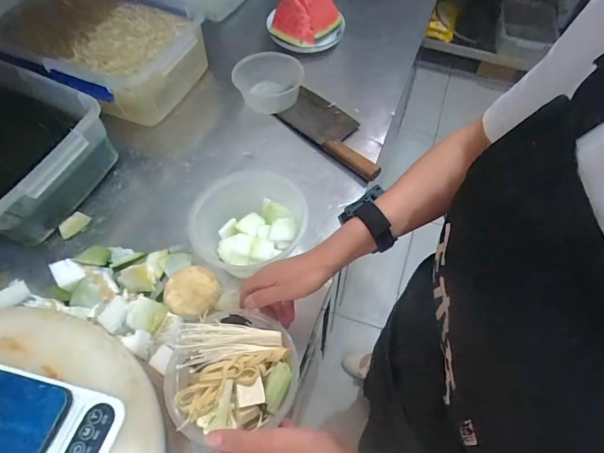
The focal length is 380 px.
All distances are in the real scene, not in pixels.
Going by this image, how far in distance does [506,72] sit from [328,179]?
1930 millimetres

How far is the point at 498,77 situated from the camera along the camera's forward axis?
2.078 metres

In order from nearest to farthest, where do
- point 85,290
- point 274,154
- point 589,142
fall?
point 589,142 → point 85,290 → point 274,154

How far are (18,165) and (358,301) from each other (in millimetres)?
1021

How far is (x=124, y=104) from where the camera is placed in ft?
2.484

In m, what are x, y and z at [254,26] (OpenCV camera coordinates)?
(-0.130, -0.552, 1.061)

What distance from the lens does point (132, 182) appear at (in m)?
0.736

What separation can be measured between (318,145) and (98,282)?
451 mm

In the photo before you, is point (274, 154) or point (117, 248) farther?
point (274, 154)

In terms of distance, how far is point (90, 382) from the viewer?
42.4 cm

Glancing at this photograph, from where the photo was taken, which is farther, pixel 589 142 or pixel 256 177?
pixel 256 177

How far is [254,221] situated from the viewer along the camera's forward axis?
0.648 m

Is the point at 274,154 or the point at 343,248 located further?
the point at 274,154

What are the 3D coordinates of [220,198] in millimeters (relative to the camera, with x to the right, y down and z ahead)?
(-131, -45, 628)

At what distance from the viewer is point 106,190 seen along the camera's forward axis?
729 mm

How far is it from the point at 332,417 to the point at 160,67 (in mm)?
1044

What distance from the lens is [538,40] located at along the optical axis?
210.9 cm

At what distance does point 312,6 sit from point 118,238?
2.168ft

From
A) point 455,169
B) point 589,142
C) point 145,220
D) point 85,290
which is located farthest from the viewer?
point 145,220

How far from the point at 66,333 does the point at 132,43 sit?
62.1 cm

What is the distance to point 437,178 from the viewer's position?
0.404 meters

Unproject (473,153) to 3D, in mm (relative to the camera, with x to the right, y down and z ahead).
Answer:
(181, -77, 389)

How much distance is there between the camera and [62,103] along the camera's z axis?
0.717 metres
